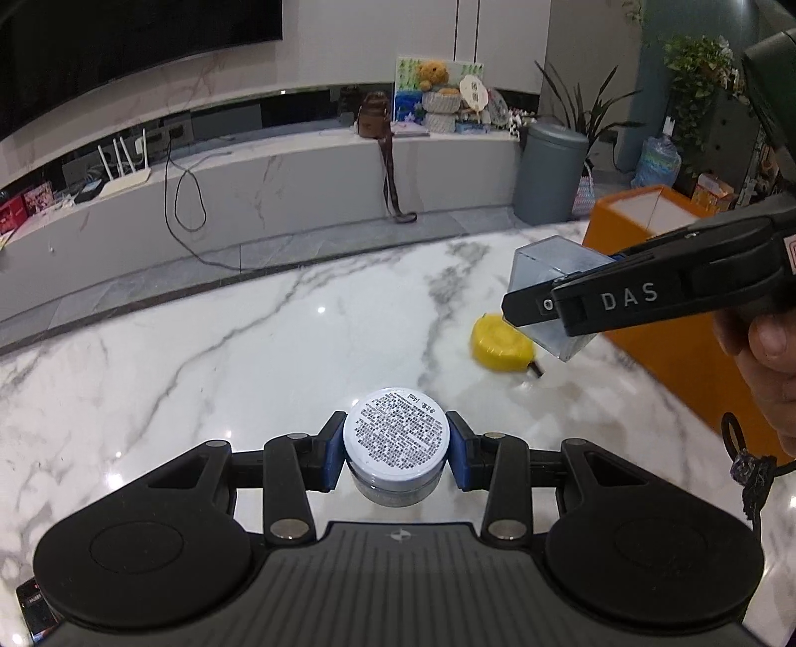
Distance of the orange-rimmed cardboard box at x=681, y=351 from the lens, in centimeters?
~24.8 centimeters.
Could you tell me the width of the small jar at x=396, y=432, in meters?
~0.034 meters.
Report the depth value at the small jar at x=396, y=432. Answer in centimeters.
~12.4 centimeters.
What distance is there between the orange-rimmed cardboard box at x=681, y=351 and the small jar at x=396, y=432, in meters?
~0.270 meters.
